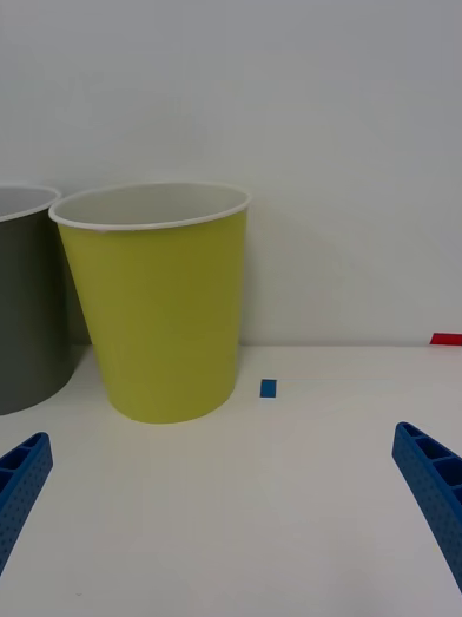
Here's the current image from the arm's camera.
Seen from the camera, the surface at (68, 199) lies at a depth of 49.4 cm.
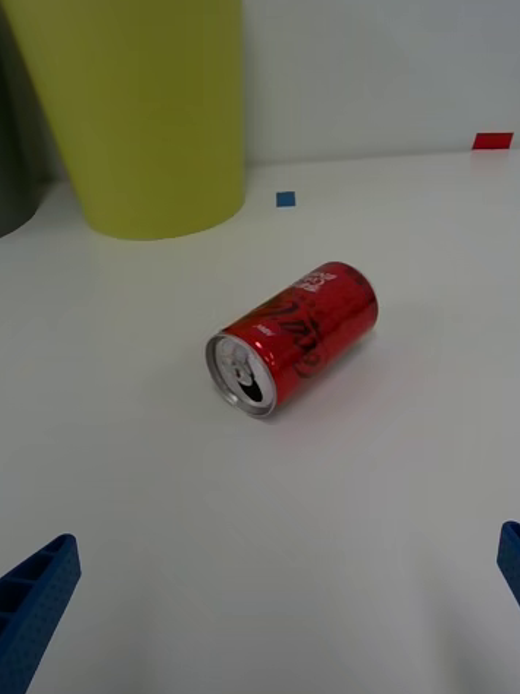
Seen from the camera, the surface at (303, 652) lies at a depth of 21.3 cm.
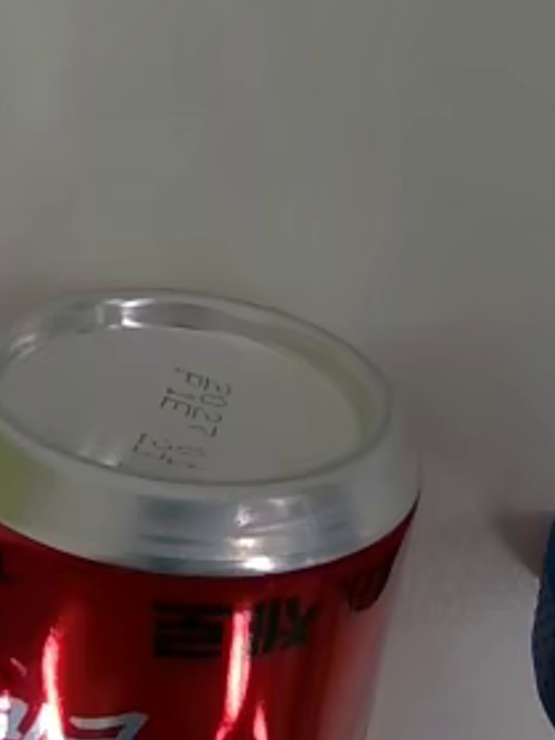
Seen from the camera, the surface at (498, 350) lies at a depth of 13.0 cm.
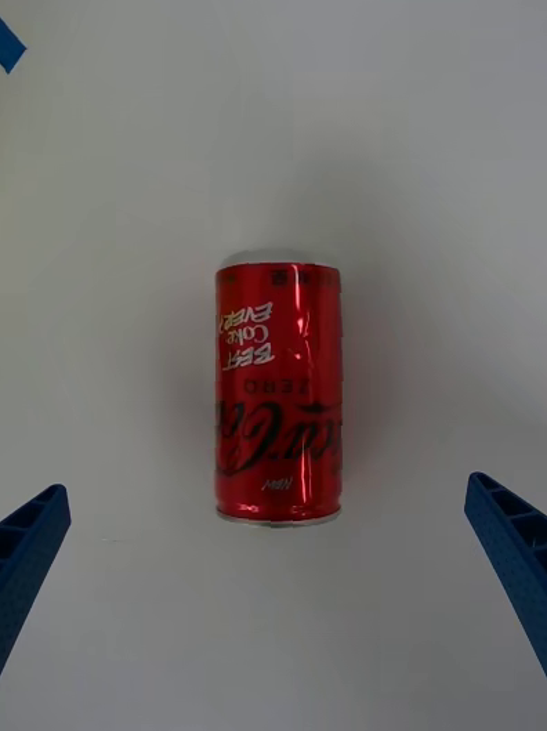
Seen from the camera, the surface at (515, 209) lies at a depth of 22.2 cm.
